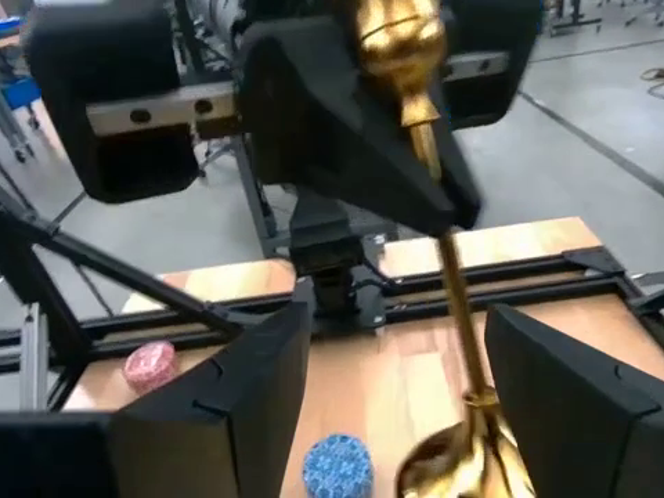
> how far away is the spot at [327, 418] from the camera in this shot
Give it in cm.
48.7 centimetres
> The spot at [482, 89] or the spot at [552, 78], which one's closer?
The spot at [482, 89]
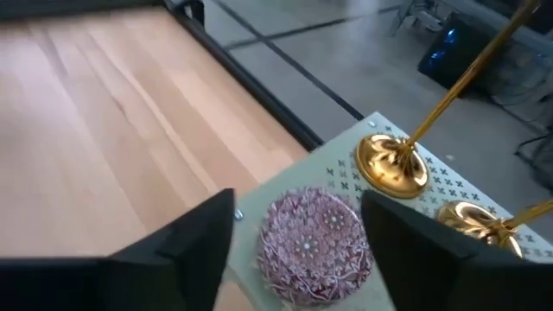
> how far away is the spot at [107, 206] from the camera in this shot
Give it in cm.
30.9 centimetres
> The spot at [288, 204] or the spot at [78, 244], which one's closer?
The spot at [288, 204]
